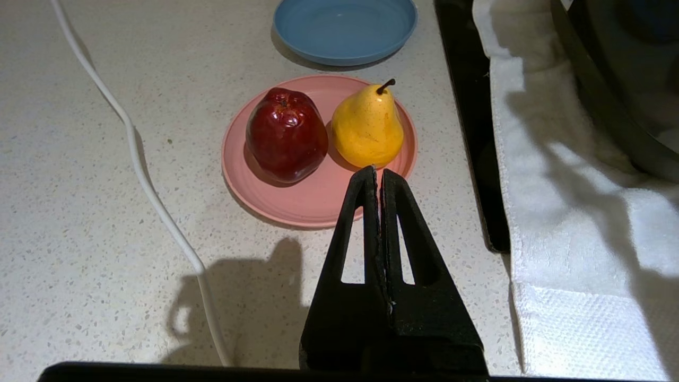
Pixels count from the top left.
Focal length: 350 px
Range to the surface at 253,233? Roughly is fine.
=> 0.33 metres
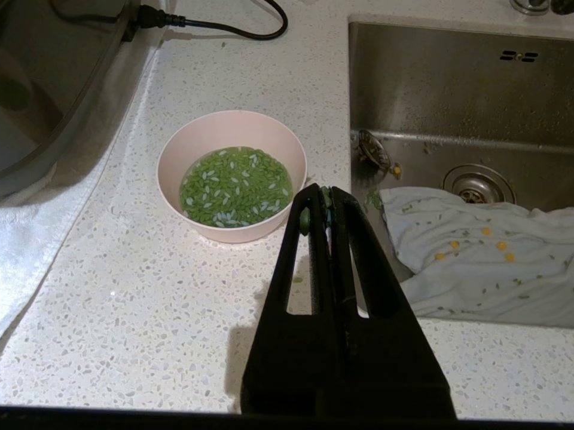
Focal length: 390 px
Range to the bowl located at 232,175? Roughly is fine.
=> 0.35 metres
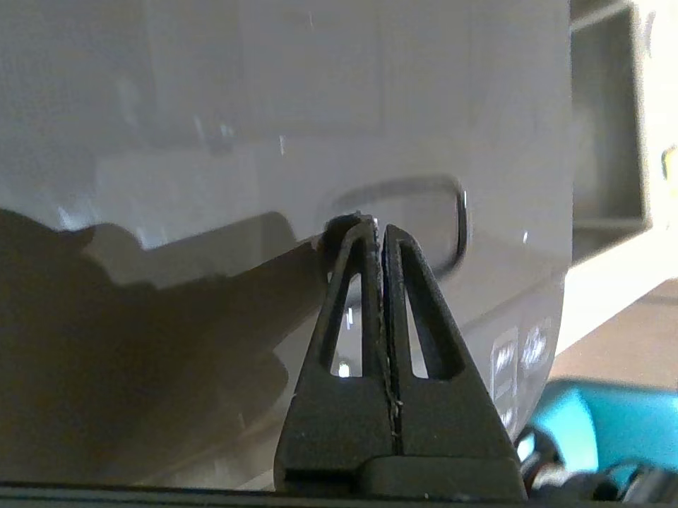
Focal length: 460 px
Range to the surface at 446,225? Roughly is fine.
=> 0.18 metres
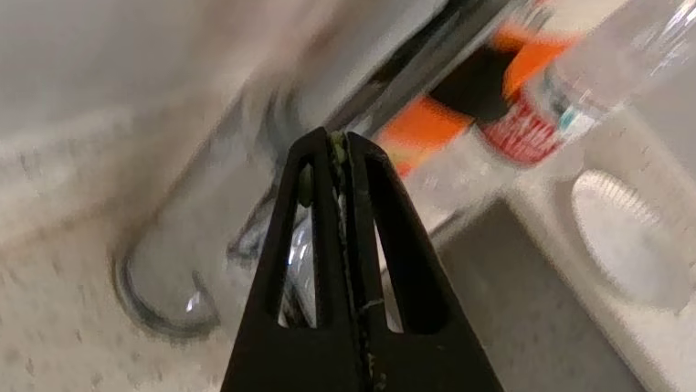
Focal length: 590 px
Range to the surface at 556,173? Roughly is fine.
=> 0.44 metres
